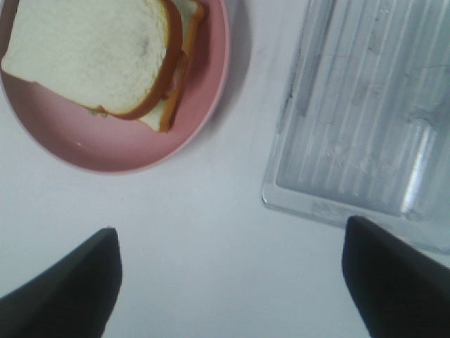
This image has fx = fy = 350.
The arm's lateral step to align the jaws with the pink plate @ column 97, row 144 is 0.110 m to the left.
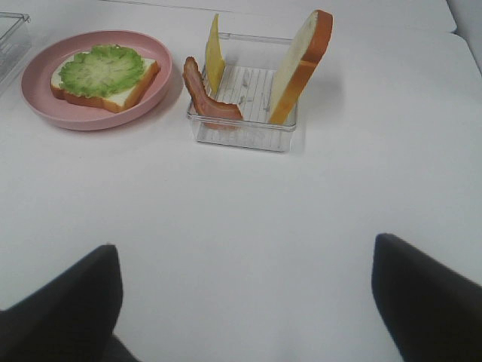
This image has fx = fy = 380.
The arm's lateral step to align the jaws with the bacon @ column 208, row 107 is 0.033 m to the left.
